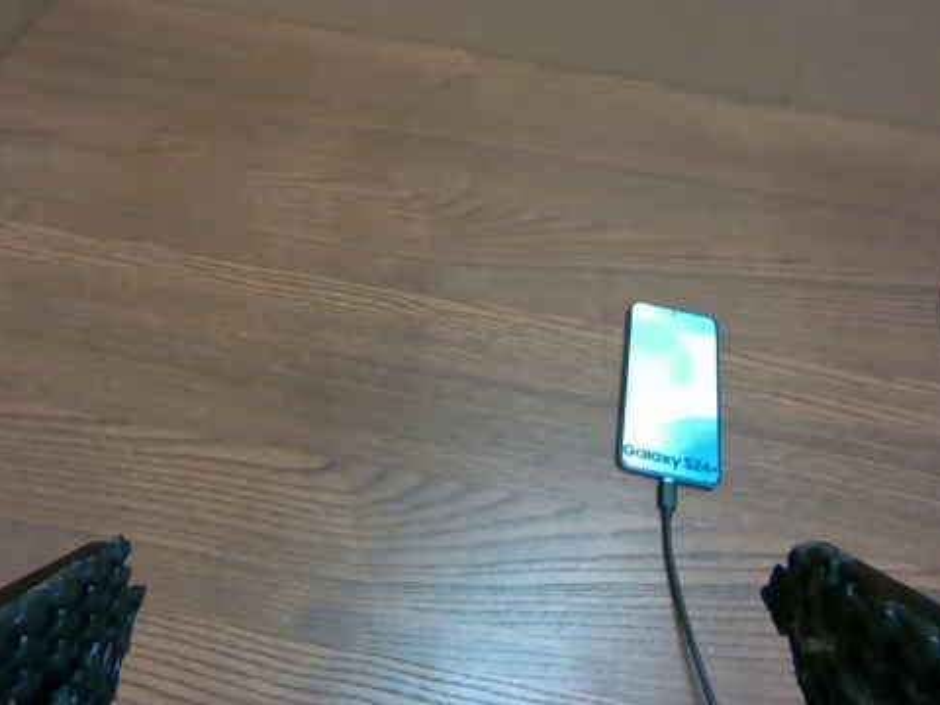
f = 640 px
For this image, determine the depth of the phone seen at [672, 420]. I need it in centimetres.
48.5 centimetres
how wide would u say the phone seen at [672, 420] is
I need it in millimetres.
78 millimetres
